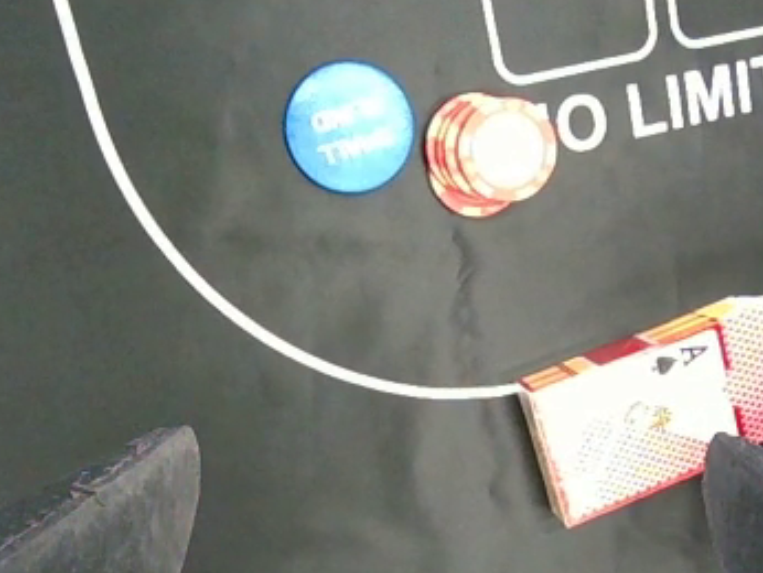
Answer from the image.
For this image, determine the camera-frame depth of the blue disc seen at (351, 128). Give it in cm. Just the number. 32.8
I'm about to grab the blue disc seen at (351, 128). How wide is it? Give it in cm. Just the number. 4.9
